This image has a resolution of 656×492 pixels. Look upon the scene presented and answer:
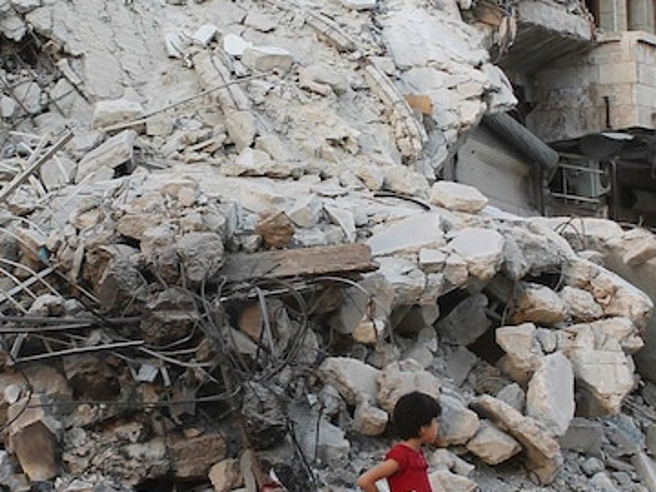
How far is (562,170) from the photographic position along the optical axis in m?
16.7

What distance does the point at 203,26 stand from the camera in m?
11.4

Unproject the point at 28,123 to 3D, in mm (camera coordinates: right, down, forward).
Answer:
(-2215, -909, 10439)

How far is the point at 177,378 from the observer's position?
697 cm

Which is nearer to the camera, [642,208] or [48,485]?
[48,485]

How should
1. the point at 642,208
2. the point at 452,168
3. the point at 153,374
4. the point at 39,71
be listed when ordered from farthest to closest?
the point at 642,208 → the point at 452,168 → the point at 39,71 → the point at 153,374

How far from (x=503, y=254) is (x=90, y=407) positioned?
2726 millimetres

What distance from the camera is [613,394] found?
843 cm

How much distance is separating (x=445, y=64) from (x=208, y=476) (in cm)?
628

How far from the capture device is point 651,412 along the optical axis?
10047 mm

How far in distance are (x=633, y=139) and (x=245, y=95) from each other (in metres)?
6.92

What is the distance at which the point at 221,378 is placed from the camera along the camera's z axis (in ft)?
22.7

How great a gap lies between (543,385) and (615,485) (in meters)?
0.82

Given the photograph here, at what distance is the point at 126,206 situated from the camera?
7316 millimetres

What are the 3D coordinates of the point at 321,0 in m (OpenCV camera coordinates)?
(-0.06, -2.14, 12.52)

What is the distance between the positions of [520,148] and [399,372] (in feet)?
25.8

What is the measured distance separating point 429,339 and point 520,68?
30.5 feet

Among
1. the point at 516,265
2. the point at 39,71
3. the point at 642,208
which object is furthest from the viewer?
the point at 642,208

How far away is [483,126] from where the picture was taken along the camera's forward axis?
14.6m

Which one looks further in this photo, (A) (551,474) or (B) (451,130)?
(B) (451,130)

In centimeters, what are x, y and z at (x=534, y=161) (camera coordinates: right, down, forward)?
(224, -92, 1556)

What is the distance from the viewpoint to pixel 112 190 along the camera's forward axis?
8136 mm

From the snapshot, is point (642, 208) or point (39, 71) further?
point (642, 208)
